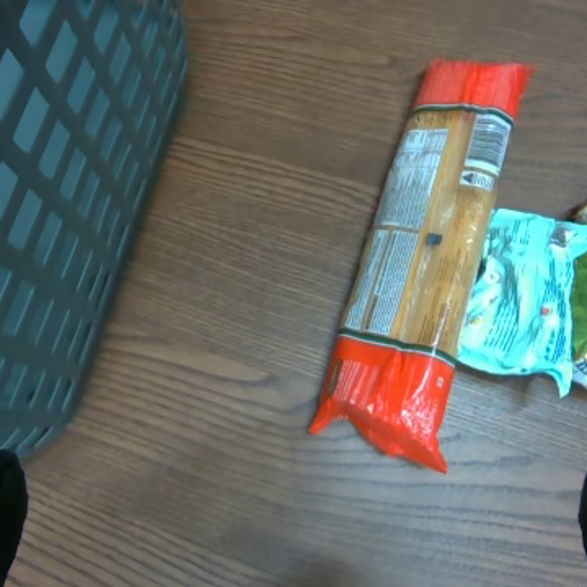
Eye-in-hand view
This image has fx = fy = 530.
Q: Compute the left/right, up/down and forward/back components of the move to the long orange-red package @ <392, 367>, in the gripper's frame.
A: right: 0.060 m, then down: 0.112 m, then forward: 0.202 m
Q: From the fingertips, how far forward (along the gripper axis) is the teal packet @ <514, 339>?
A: 0.219 m
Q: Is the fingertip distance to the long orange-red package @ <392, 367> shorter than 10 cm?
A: no
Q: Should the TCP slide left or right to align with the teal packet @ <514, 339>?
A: right
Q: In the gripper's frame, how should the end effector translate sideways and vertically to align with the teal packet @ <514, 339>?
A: right: 0.141 m, then down: 0.102 m
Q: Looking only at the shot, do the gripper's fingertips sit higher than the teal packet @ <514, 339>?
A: no
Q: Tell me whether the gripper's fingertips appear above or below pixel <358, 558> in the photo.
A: above
